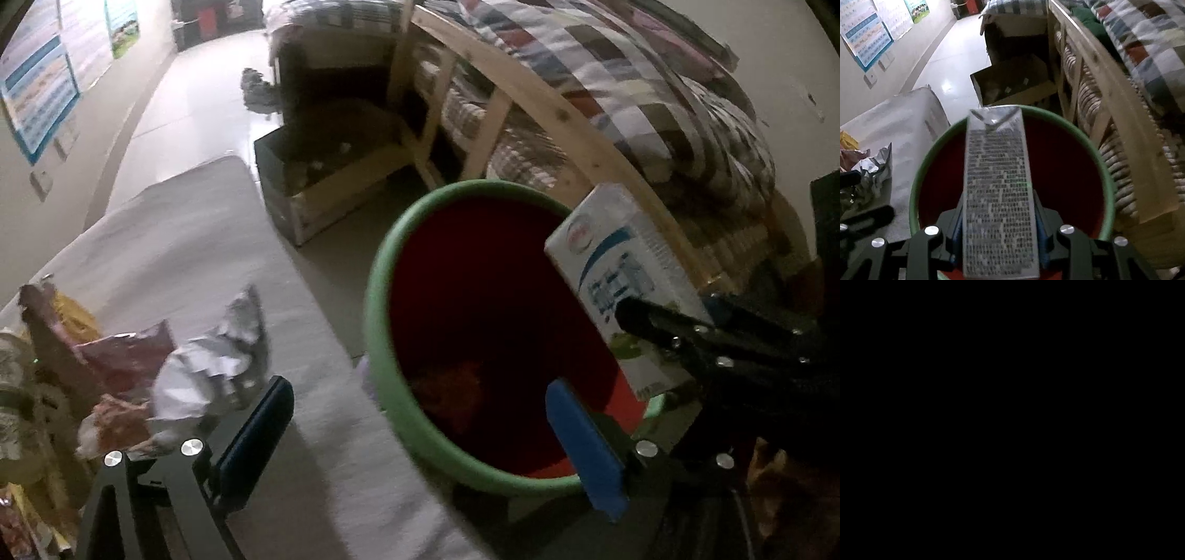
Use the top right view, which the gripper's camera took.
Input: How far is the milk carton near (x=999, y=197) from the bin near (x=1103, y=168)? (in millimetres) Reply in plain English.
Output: Around 145 millimeters.
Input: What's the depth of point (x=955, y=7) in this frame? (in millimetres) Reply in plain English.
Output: It's roughly 1977 millimeters from the lens.
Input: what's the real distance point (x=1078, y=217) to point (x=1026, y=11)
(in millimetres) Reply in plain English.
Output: approx 721 millimeters
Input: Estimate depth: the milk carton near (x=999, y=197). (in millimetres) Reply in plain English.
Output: Its depth is about 87 millimeters.
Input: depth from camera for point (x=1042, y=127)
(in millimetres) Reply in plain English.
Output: Somewhere near 247 millimeters.
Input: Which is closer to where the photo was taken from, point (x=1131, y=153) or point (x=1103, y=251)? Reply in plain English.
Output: Point (x=1103, y=251) is nearer.
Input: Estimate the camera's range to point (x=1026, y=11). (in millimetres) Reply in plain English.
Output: 601 millimeters or so.
